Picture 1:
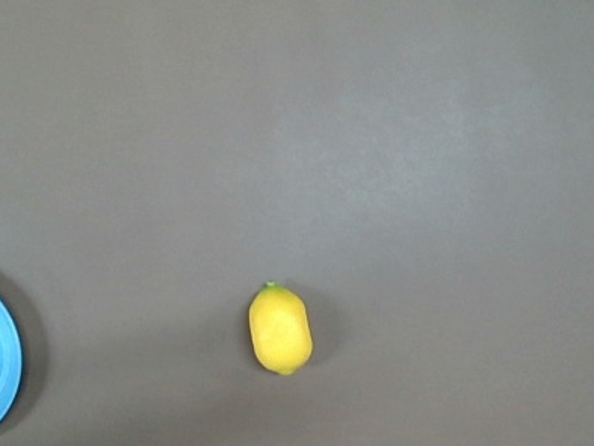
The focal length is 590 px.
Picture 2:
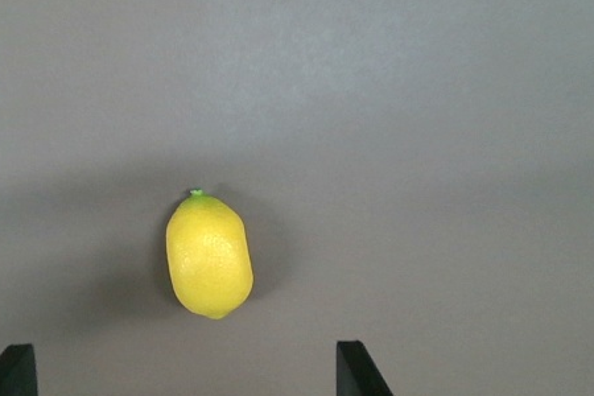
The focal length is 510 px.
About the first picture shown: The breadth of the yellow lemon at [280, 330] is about 6 cm.
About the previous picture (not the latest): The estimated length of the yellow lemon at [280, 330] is 9 cm.
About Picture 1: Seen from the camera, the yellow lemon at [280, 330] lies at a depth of 56 cm.
